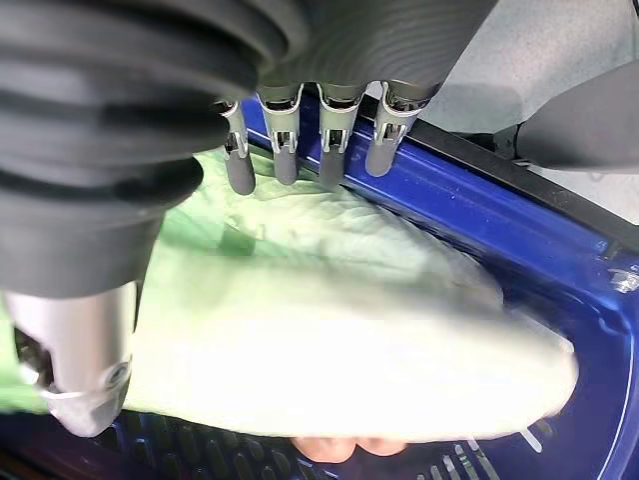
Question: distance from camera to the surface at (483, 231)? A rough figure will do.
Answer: Approximately 16 cm.

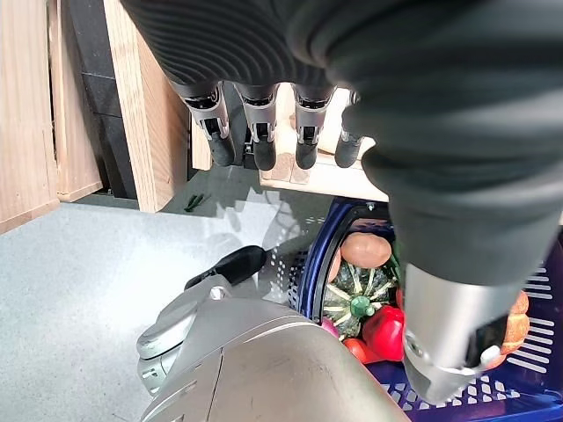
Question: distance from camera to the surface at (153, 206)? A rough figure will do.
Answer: Approximately 26 cm.

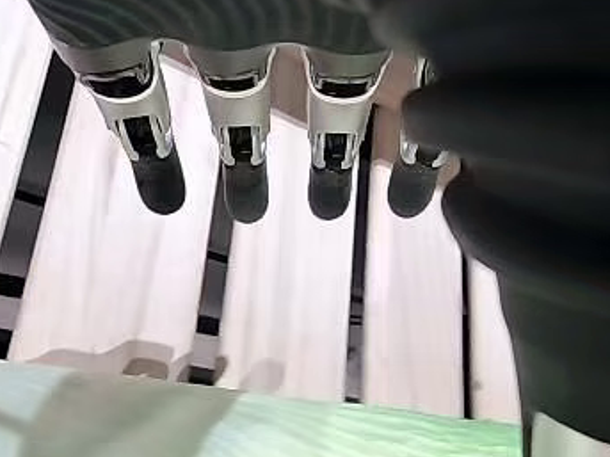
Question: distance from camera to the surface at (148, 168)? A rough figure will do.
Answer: Approximately 15 cm.

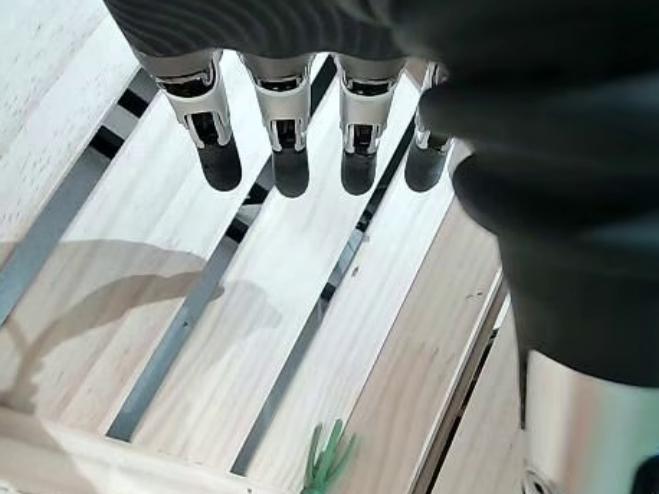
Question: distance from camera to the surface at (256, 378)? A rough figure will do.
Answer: Approximately 26 cm.

